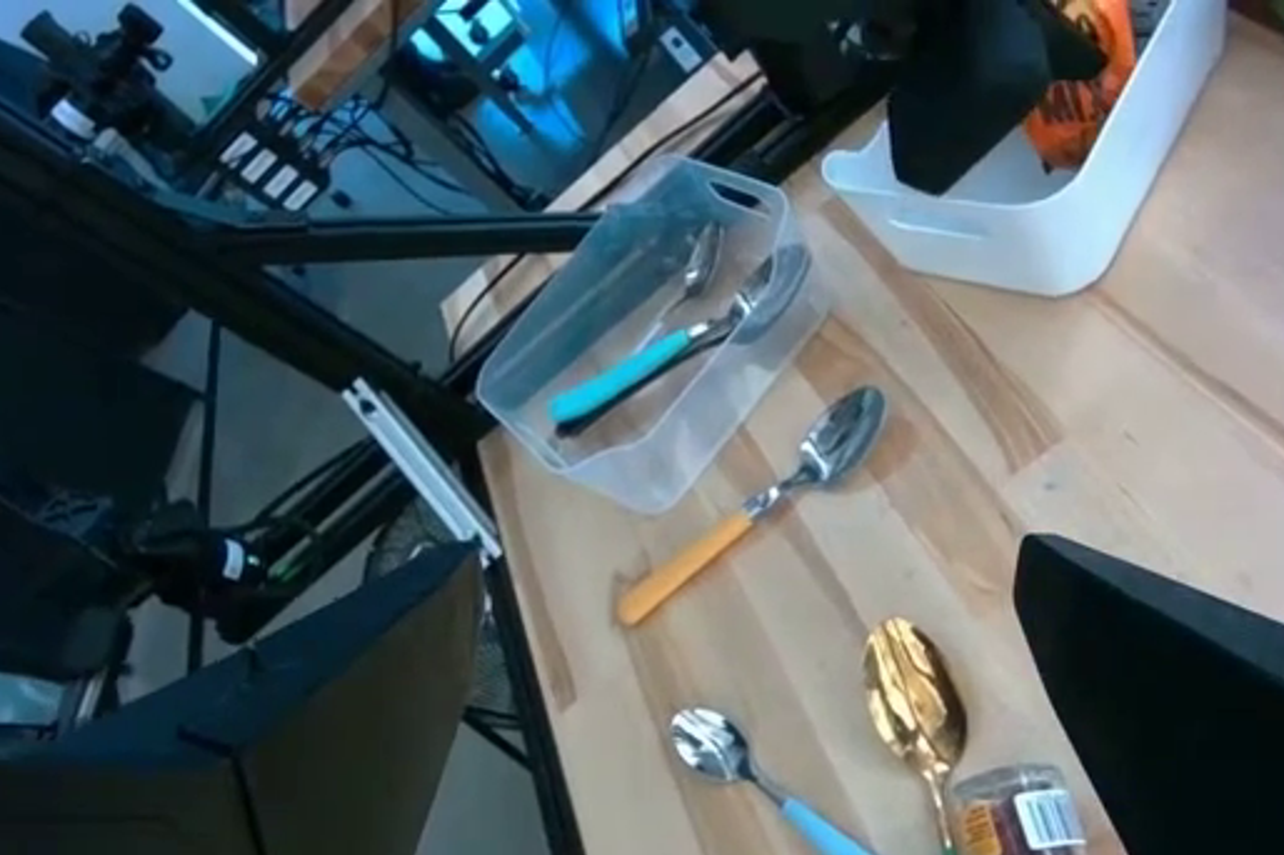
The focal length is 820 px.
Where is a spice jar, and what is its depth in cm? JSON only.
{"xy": [1010, 803], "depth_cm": 28.6}
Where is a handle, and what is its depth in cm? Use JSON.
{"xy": [660, 583], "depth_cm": 45.9}
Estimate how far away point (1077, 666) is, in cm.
9.3
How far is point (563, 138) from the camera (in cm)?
230.3
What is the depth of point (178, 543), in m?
0.602
